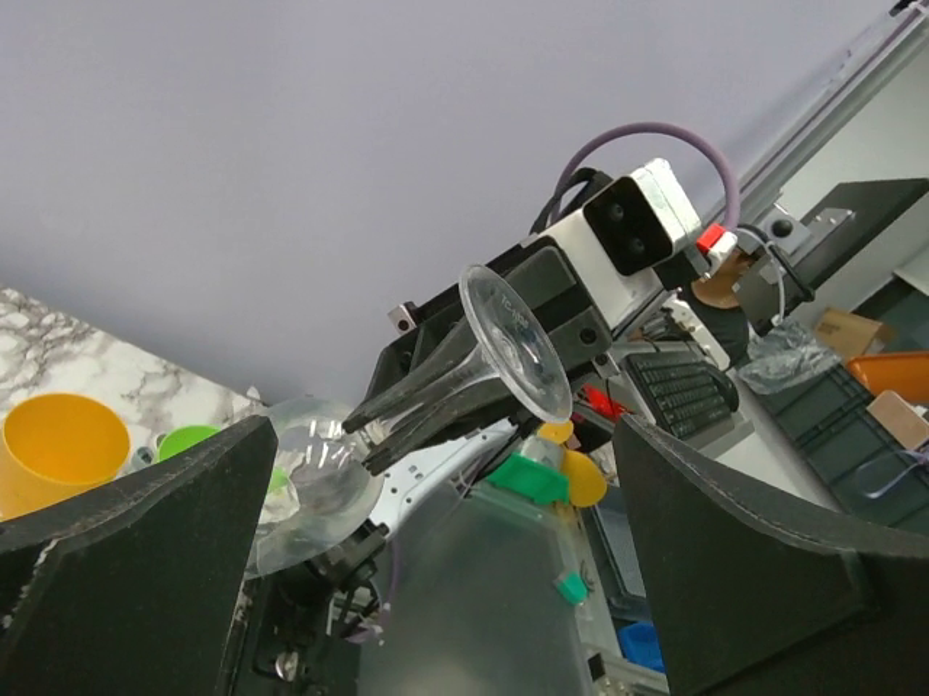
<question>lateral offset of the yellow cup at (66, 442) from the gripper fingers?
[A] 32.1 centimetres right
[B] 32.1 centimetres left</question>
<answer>[B]</answer>
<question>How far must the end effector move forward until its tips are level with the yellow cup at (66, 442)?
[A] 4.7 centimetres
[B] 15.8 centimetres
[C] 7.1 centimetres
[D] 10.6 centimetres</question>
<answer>[B]</answer>
